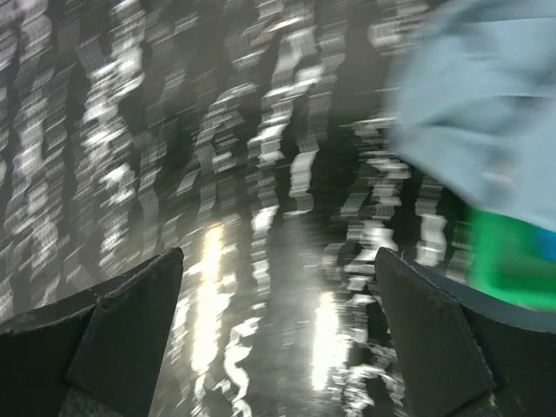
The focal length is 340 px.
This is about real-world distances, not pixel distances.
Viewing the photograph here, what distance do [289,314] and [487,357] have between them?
31.9 cm

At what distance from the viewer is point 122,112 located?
0.412 m

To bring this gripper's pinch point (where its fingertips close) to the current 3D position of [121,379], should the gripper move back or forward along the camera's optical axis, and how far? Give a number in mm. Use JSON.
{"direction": "back", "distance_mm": 55}

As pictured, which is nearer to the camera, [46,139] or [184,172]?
[184,172]

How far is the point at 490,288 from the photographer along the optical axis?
28.0cm

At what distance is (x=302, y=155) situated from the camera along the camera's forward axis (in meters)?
0.371

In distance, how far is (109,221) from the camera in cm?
41.8

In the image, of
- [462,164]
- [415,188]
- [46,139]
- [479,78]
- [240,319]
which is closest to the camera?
[479,78]

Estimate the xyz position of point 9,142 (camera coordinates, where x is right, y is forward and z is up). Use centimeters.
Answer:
(-35.9, 44.5, 9.2)

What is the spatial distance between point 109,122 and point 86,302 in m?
0.389

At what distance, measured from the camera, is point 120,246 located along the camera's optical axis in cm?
41.6

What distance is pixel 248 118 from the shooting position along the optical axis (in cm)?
38.1

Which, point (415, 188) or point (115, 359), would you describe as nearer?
point (115, 359)

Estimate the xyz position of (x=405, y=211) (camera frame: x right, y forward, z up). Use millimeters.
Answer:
(128, 351, 1)

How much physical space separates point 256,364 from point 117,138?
1.036 feet

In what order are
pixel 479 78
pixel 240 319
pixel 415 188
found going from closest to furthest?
1. pixel 479 78
2. pixel 415 188
3. pixel 240 319

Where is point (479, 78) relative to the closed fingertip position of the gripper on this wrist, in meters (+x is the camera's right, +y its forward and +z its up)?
(0.143, 0.091, 0.115)

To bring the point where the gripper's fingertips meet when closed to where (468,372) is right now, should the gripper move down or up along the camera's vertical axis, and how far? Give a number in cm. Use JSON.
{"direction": "down", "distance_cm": 1.7}

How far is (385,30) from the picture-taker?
0.351 meters

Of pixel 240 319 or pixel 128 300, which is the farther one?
pixel 240 319

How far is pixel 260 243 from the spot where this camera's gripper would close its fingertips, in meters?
0.234

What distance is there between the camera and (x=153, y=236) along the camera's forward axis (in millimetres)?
407

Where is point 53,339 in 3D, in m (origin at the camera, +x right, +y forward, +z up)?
(-0.045, 0.066, -0.025)

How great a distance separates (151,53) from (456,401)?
1.457 ft

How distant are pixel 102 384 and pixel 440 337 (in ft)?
0.290

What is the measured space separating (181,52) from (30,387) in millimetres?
406

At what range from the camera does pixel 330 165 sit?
0.365m
